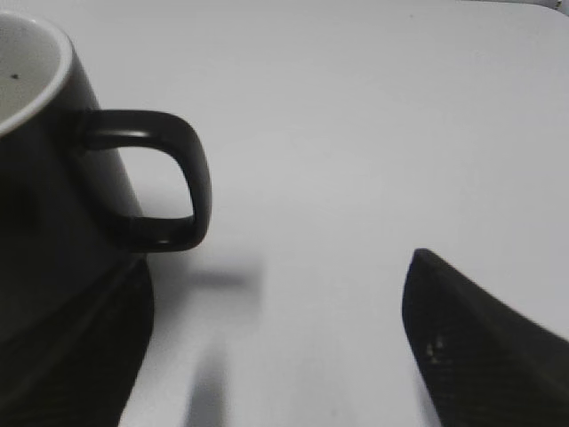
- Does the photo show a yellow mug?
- nope
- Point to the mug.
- 41,195
